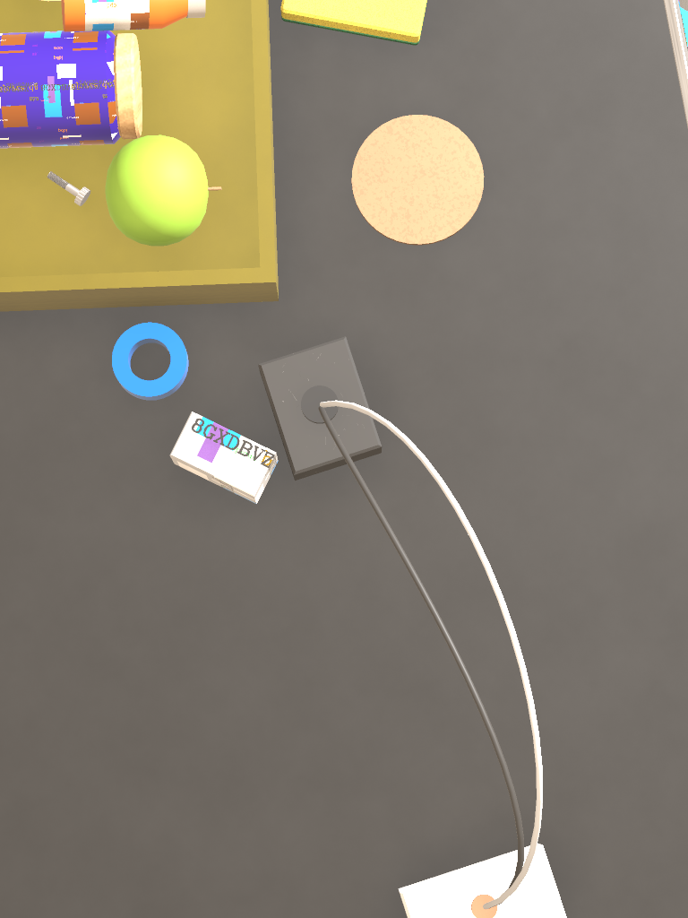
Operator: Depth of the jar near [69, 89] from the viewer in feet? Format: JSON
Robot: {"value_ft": 6.2}
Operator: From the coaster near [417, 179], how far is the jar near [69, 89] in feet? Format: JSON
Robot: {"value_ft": 0.9}
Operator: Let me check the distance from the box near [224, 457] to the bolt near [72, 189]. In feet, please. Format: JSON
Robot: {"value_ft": 0.8}
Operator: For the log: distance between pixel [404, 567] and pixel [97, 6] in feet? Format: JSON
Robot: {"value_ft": 1.6}
